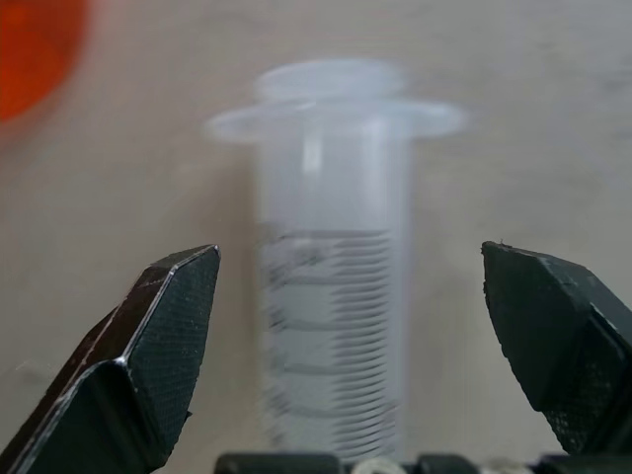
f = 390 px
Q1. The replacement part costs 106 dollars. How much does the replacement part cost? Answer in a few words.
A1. 106 dollars

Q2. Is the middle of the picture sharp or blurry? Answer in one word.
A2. Blurry

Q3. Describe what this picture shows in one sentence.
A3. A clear plastic syringe with dark markings lies on a pale surface between two black gripper fingers, with part of an orange object in the top left corner.

Q4. Camera-to-surface at (583, 290) range, in cm?
A4. Along the camera's viewing axis, the surface at (583, 290) is 7 cm out.

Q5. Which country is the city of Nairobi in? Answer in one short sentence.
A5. Nairobi is in Kenya.

Q6. If you measured straight from the syringe at pixel (330, 326) to the surface at (593, 350) with a ruler, what would you get, in cm?
A6. From the syringe at pixel (330, 326) to the surface at (593, 350) it is 5 cm.

Q7. The syringe at pixel (330, 326) — depth, in cm?
A7. The camera sees the syringe at pixel (330, 326) at a depth of 10 cm.

